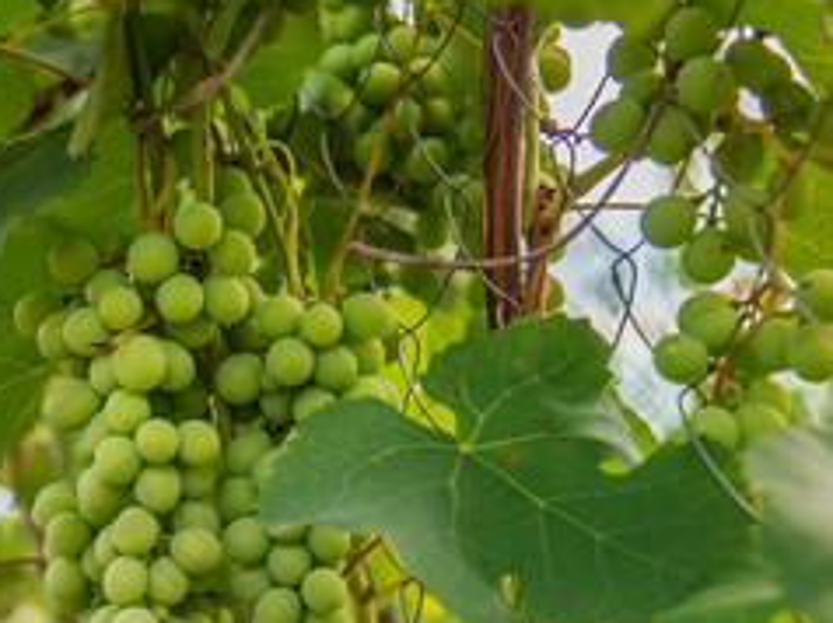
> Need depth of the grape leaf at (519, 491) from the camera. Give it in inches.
Maybe 23.3 inches.
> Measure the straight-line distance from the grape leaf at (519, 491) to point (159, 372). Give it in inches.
3.8 inches or so.
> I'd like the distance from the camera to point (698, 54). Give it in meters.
Point (698, 54) sits about 0.592 meters away.
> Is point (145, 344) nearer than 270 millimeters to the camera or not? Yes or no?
No
